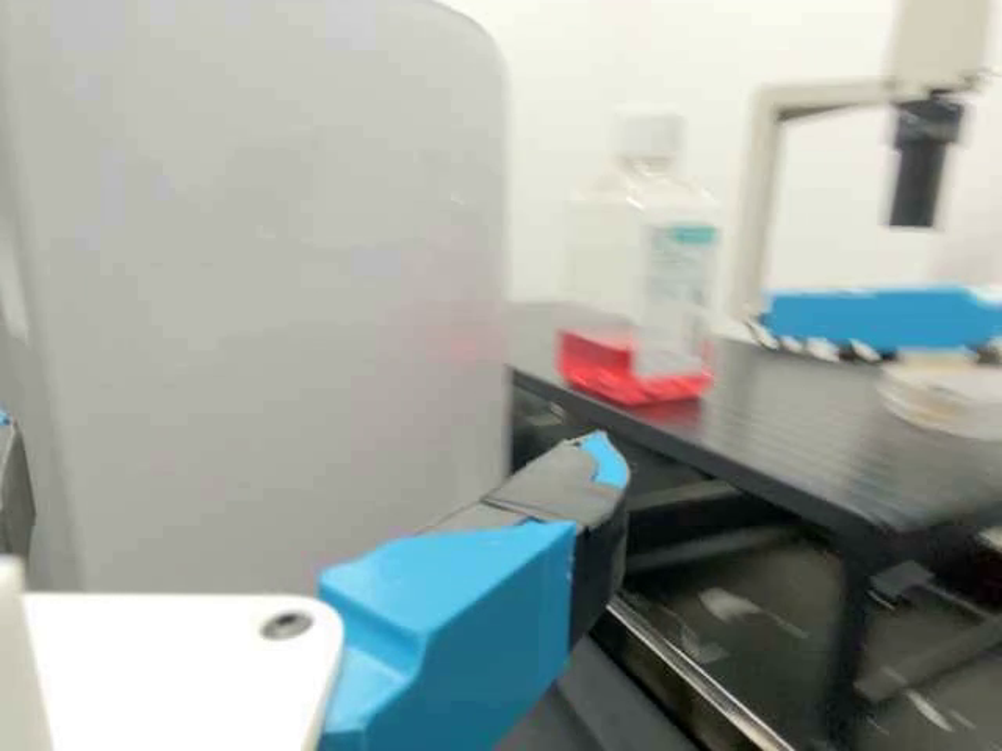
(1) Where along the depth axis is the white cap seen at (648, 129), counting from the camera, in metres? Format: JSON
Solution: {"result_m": 0.383}
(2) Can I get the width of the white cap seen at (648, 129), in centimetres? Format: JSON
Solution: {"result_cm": 3.7}
